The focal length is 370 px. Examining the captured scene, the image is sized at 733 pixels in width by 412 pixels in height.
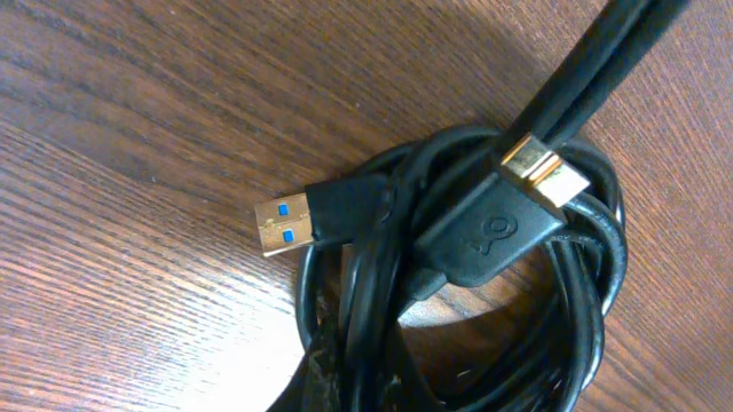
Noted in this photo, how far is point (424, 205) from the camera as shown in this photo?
0.286ft

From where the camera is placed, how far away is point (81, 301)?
3.49 inches

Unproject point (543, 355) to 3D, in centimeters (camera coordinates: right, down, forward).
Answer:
(6.0, 5.1, 12.7)

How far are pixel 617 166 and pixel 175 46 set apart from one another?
5.78 inches

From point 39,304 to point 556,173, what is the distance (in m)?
0.119

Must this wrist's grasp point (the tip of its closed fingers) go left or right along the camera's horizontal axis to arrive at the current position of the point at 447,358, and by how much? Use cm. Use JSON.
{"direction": "right", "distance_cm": 3.0}

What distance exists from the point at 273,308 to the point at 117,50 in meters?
0.073

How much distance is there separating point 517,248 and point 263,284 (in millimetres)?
67

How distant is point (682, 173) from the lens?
0.492ft

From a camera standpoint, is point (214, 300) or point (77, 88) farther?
point (214, 300)

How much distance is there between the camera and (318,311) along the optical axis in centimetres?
10.8

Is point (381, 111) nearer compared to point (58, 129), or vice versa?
point (58, 129)

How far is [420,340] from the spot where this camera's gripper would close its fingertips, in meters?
0.041

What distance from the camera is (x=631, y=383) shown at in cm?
18.8

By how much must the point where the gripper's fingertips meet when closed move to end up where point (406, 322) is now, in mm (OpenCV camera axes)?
(14, 5, 29)

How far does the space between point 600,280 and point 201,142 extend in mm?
125

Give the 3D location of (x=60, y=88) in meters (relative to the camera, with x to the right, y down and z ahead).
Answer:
(-0.063, -0.024, 0.075)

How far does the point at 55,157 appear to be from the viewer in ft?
0.258

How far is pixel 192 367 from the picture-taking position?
10.4 cm

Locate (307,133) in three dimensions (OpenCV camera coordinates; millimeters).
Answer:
(-15, -19, 95)

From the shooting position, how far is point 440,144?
9.4 cm

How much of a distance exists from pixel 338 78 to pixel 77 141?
0.060 metres

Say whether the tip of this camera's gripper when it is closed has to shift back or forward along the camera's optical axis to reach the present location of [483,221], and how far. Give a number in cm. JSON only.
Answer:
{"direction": "back", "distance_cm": 1.8}

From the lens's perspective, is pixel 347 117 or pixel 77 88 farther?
pixel 347 117

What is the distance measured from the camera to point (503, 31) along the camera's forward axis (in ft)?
0.343
